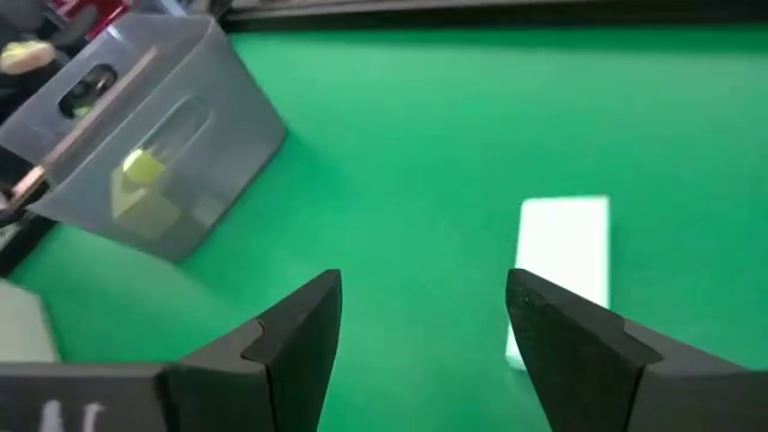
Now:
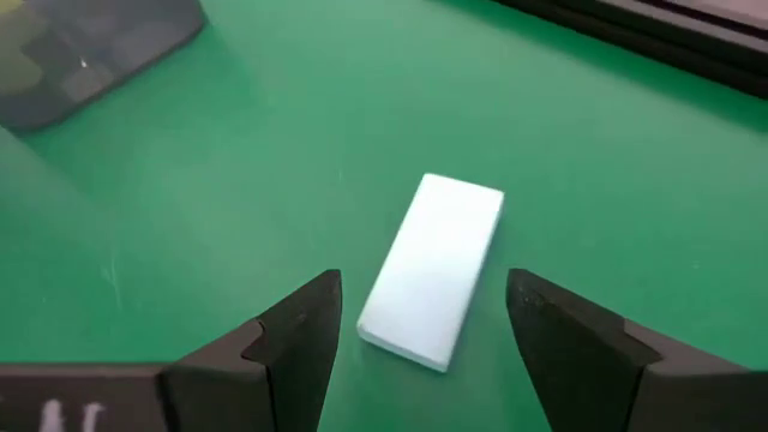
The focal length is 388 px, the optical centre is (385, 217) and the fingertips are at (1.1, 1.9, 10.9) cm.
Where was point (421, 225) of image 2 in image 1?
[537, 249]
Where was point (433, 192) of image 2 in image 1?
[537, 215]
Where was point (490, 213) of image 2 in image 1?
[599, 218]
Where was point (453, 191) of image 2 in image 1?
[556, 208]
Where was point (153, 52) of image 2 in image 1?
[252, 169]
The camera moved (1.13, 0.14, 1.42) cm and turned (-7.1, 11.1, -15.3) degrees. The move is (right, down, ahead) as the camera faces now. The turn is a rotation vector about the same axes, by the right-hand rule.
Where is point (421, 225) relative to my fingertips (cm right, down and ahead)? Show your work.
Match in image 1: (537, 249)
Lens distortion: small
With the camera's turn undone = (537, 249) rotated by (7.1, -11.1, 15.3) degrees = (449, 228)
Shift in x = 449 - 421 = 28 px
Pixels from centre = 449 - 385 = 64 px
Depth = (focal length * move right - pixels from centre * move ahead) / shift = (388 * 1.13 - 64 * 1.42) / 28 = (438.44 - 90.88) / 28 = 347.56 / 28 = 12.4 cm
Right of the camera = (x - centre x) * depth / focal length = (421 - 385) * 12.4 / 388 = 1.2 cm
Down from the camera = (y - centre y) * depth / focal length = (225 - 217) * 12.4 / 388 = 0.3 cm
From the fingertips = (right, down, depth) - fingertips = (1.2, 0.3, 12.4) - (1.1, 1.9, 10.9) = (0.1, -1.6, 1.5) cm
Between the fingers? no
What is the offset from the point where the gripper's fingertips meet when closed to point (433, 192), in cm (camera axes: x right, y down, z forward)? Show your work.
Match in image 1: (537, 215)
Lens distortion: small
With the camera's turn undone = (537, 215) rotated by (7.1, -11.1, 15.3) degrees = (458, 197)
Shift in x = 458 - 433 = 25 px
Pixels from centre = 458 - 385 = 73 px
Depth = (focal length * move right - pixels from centre * move ahead) / shift = (388 * 1.13 - 73 * 1.42) / 25 = (438.44 - 103.66) / 25 = 334.78 / 25 = 13.4 cm
Right of the camera = (x - centre x) * depth / focal length = (433 - 385) * 13.4 / 388 = 1.7 cm
Down from the camera = (y - centre y) * depth / focal length = (192 - 217) * 13.4 / 388 = -0.9 cm
From the fingertips = (right, down, depth) - fingertips = (1.7, -0.9, 13.4) - (1.1, 1.9, 10.9) = (0.6, -2.8, 2.5) cm
Between the fingers? no
